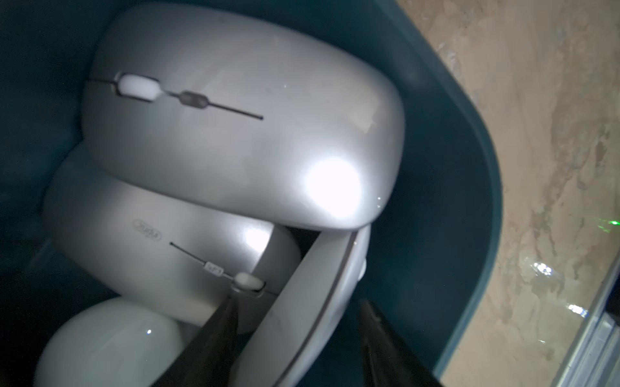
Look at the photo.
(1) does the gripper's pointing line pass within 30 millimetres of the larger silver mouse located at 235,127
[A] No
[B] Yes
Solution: [A] No
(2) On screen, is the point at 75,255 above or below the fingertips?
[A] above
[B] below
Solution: [A] above
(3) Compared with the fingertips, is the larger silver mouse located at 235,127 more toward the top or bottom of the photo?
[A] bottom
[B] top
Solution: [B] top
